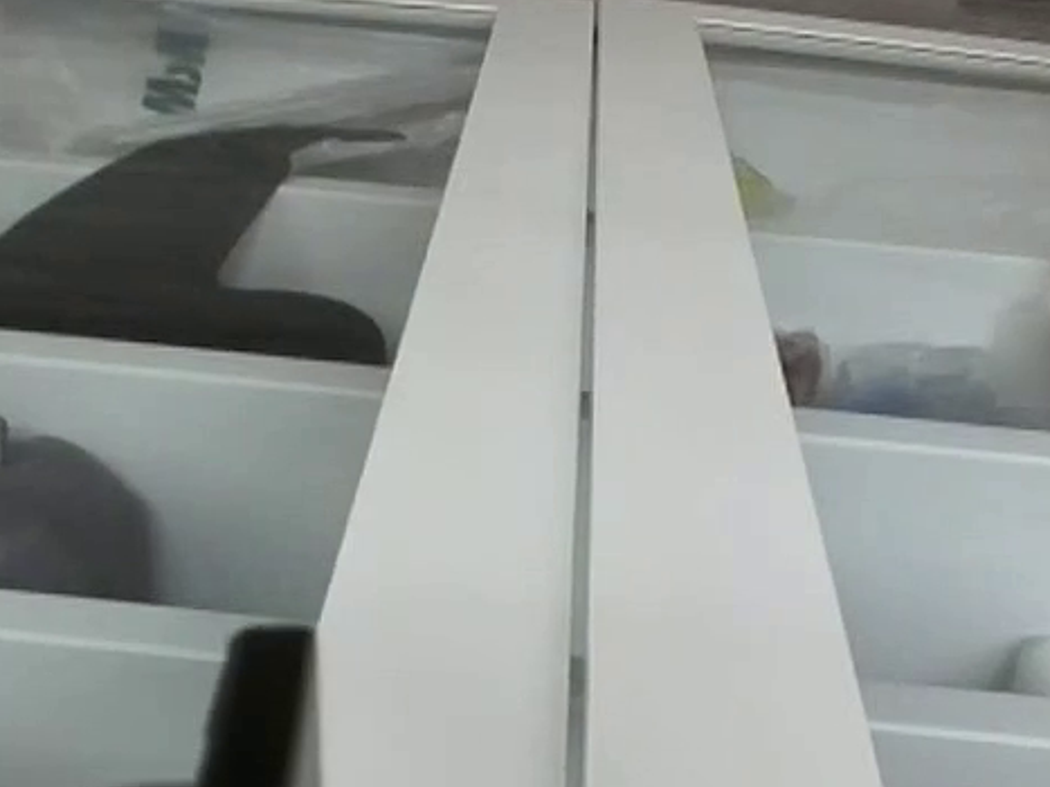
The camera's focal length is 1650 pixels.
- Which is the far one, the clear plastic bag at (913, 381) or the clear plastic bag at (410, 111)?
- the clear plastic bag at (410, 111)
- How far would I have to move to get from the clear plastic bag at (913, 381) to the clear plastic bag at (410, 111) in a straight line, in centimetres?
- about 45 centimeters
